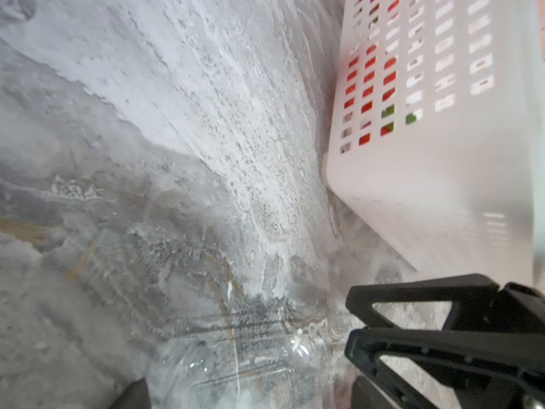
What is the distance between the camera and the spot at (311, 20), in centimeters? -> Roughly 21.6 centimeters.
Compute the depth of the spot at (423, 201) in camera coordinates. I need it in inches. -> Roughly 6.3 inches from the viewpoint.
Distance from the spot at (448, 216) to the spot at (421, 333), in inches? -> Just about 2.5 inches.
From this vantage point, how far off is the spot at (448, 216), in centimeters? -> Its depth is about 16.3 centimeters.
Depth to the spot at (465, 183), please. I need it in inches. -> Estimated at 5.3 inches.
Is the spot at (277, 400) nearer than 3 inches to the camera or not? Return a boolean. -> false
